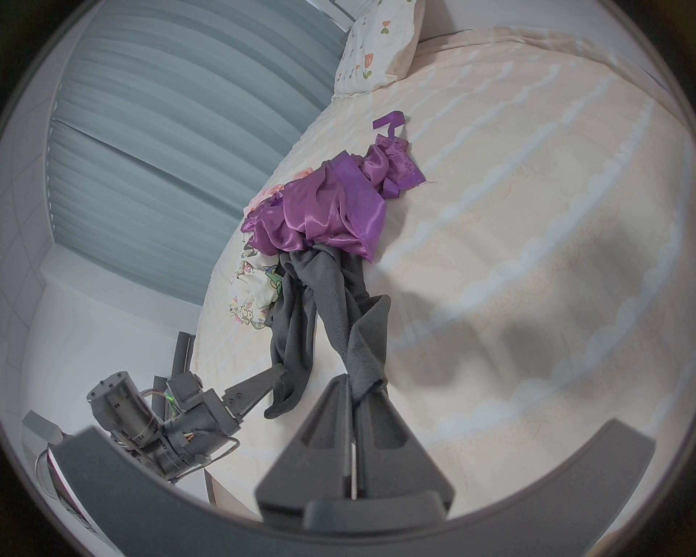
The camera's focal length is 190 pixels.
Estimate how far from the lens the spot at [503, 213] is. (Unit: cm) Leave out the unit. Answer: 11.9
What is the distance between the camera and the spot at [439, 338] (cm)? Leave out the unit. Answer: 12.8
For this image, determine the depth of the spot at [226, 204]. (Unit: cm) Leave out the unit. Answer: 138.5
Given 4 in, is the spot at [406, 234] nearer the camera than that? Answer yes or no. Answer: No.
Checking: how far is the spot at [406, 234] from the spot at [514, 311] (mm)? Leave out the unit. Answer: 119
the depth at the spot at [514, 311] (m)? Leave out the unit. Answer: 0.097
